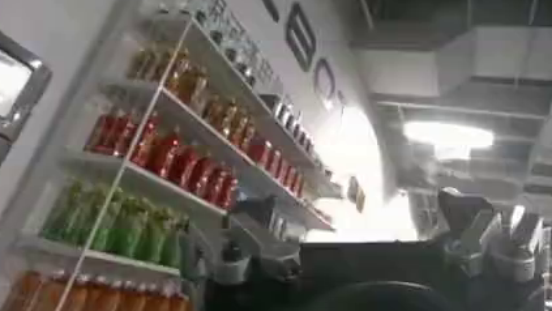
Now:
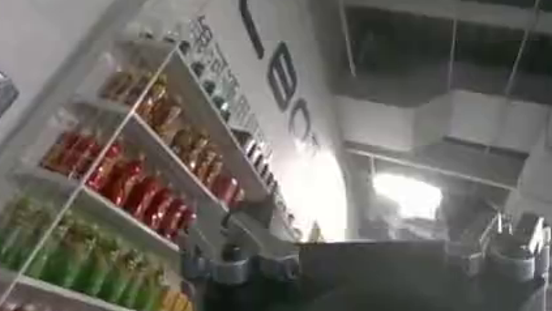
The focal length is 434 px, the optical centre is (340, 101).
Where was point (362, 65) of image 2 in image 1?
[378, 15]
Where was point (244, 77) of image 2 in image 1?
[263, 42]
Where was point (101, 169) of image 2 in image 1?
[141, 145]
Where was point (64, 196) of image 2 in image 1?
[112, 175]
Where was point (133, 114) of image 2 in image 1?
[162, 89]
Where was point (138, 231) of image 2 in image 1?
[186, 200]
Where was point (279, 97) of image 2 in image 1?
[301, 57]
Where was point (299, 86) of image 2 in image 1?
[319, 44]
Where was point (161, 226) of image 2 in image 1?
[206, 193]
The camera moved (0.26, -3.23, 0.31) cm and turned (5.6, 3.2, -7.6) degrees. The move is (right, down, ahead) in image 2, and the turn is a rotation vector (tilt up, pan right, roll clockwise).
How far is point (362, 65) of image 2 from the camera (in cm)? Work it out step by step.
In image 1: (378, 15)
Lens distortion: small
Corrected for the turn = (378, 15) rotated by (-5.6, -3.2, 7.6) degrees = (361, 63)
Parallax in y = 63 - 65 = -2 px, too small to triangulate
Depth ≈ 480.4 cm
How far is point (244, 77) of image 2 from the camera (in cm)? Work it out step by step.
In image 1: (263, 42)
Lens distortion: small
Corrected for the turn = (263, 42) rotated by (-5.6, -3.2, 7.6) degrees = (244, 73)
Parallax in y = 73 - 77 = -4 px, too small to triangulate
Depth ≈ 305.2 cm
